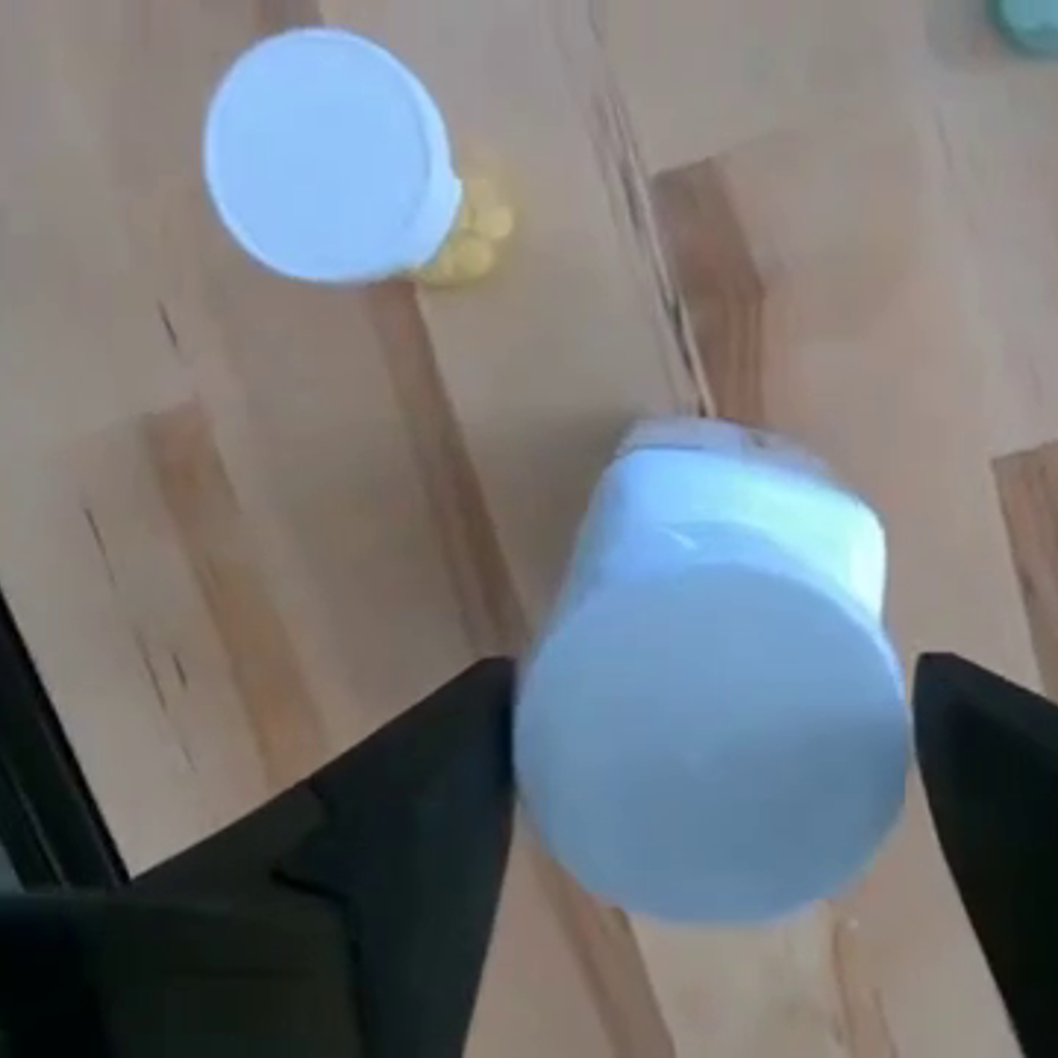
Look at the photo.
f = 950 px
- the round white cap at pixel (712, 730) - width (mm): 37
